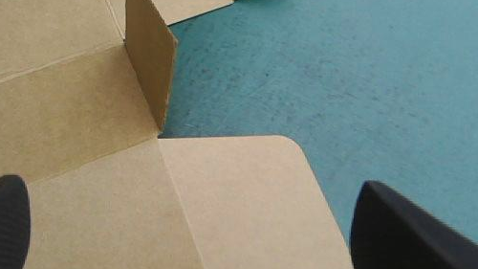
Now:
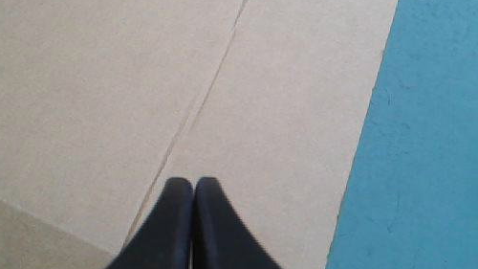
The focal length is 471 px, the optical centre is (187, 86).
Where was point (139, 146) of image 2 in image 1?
out of view
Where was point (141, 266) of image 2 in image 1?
on the gripper
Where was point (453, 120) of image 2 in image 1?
out of view
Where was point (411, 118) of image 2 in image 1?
out of view
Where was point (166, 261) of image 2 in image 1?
on the gripper
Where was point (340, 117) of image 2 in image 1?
out of view
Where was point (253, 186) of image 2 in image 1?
out of view
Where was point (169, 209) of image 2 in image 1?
on the gripper
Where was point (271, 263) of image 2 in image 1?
on the gripper
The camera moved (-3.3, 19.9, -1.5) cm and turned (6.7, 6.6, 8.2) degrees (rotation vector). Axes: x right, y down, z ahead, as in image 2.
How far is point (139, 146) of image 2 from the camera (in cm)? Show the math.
Match in image 1: out of view, so can't triangulate
Depth ≈ 27.7 cm
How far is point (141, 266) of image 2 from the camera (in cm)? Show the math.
Match in image 1: it moves with the camera, so can't triangulate
Depth ≈ 7.9 cm
